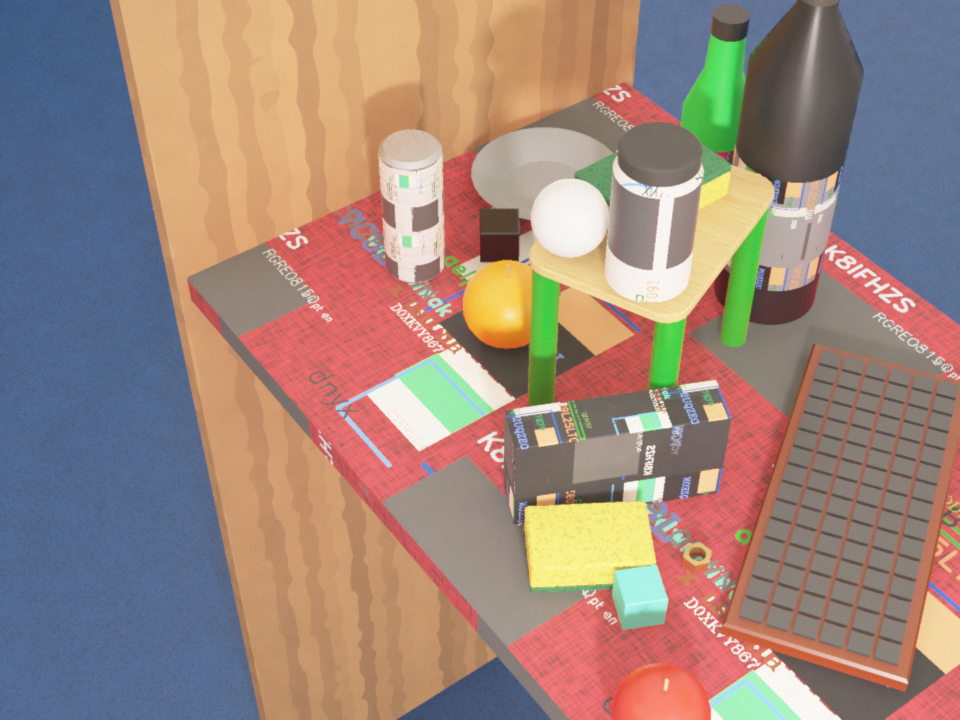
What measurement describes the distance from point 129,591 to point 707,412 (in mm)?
1350

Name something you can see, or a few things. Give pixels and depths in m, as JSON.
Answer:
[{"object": "block", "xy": [639, 597], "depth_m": 1.022}, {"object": "sponge", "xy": [585, 544], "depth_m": 1.054}]

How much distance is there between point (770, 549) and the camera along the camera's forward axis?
106.7 cm

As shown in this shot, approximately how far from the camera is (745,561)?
1064 millimetres

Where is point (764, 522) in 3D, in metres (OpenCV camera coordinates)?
(0.212, 0.121, 1.089)

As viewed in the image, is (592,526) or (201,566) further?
(201,566)

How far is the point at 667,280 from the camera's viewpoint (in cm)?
102.1

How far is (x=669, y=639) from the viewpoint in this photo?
103.3 cm

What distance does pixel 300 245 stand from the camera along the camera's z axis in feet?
4.365

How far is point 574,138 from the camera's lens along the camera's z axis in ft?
4.631

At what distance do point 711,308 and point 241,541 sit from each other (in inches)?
23.71

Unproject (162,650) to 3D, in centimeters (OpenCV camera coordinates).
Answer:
(-45.9, 42.0, 211.3)

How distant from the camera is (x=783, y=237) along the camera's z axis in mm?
1186

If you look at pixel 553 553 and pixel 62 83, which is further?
pixel 62 83

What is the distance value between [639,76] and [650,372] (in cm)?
212.4

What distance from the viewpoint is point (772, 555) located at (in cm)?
106.4

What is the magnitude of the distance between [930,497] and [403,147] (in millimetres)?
503

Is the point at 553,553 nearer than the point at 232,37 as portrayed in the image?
Yes
